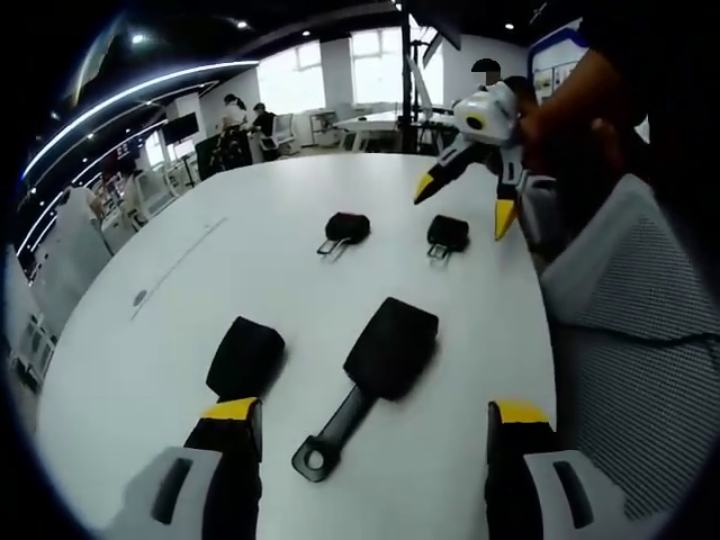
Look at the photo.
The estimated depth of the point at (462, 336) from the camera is 0.201 metres.
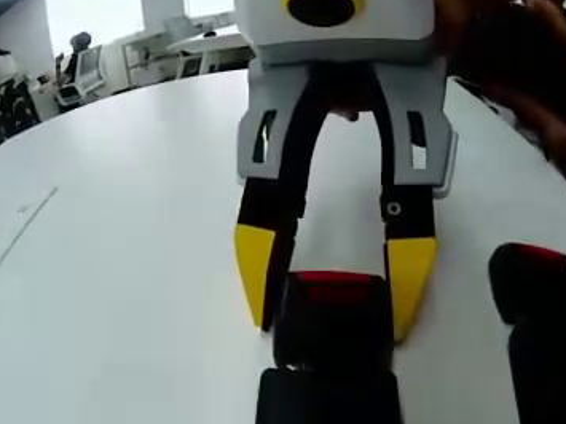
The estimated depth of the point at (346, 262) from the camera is 0.191 metres.
